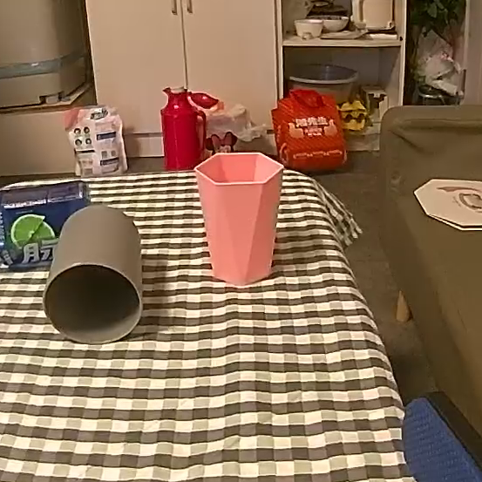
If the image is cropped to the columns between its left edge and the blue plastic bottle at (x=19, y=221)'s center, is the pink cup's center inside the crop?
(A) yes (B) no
(B) no
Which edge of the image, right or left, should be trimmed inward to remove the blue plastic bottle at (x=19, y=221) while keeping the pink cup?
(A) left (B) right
(A) left
